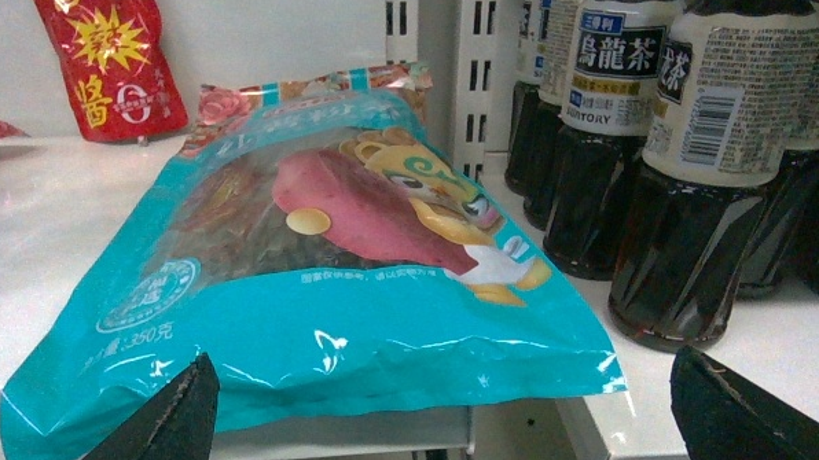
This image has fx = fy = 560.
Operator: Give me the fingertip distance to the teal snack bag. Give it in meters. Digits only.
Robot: 0.115
